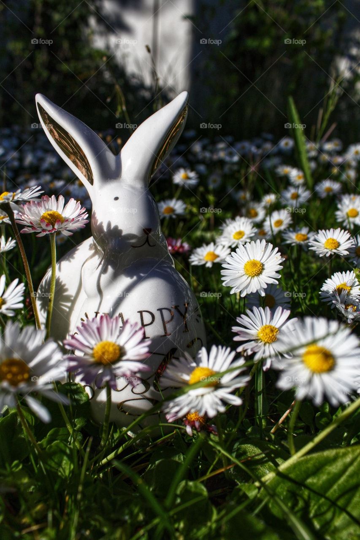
Before the grasp: does the daisy flower located at [211, 389] fit within a 11 millimetres grip aperture? (yes/no)
=> No.
Camera-to-ceramic bunny figurine located at [122, 248] range? No need to be exact. Use a full sentence.
=> The ceramic bunny figurine located at [122, 248] sits 221 millimetres from the camera.
I want to know how far the daisy flower located at [211, 389] is from the camera. No need to be exact. Use a full sentence.
=> The daisy flower located at [211, 389] is at a depth of 182 millimetres.
Hey, how wide's the green leaf located at [299, 141]? No need to be exact. Use a full sentence.
=> A gripper closing on the green leaf located at [299, 141] needs an opening of about 6 millimetres.
Compare the green leaf located at [299, 141] with the flower stem located at [24, 262]: which one is closer to the camera? Use a full sentence.
=> Looking at the green leaf located at [299, 141] and the flower stem located at [24, 262], what sits nearer the lens is the flower stem.
